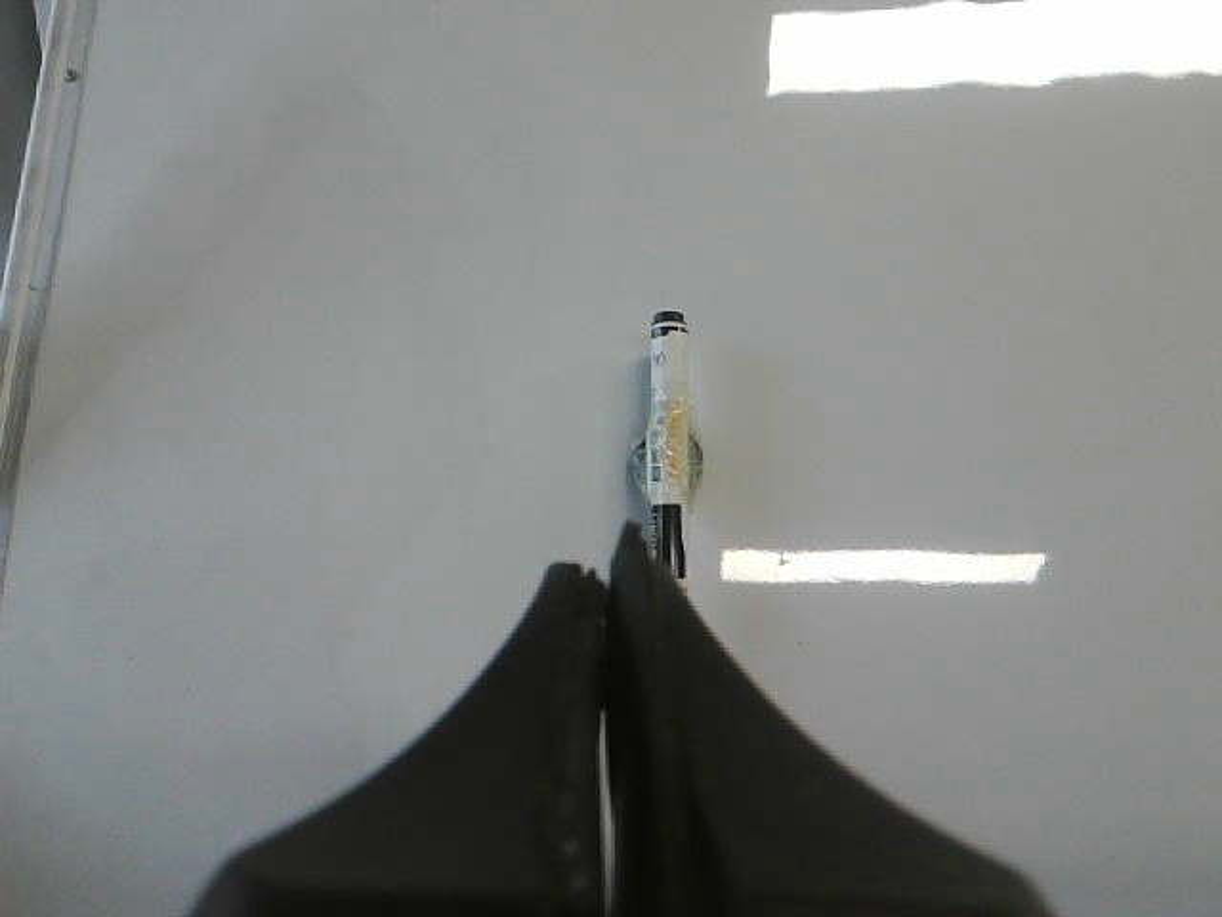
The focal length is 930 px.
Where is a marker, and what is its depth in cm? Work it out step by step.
Pixel: (673, 449)
Edge pixels: (645, 447), (699, 449)
Apparent span = √((699 - 645)² + (449 - 447)²) = 54 px
True span ≈ 2.3 cm
Distance from the camera = focal length · true span / apparent span = 930 · 2.3 / 54 = 39.6 cm
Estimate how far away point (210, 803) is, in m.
0.366
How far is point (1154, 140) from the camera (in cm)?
41.3
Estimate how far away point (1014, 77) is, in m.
0.424
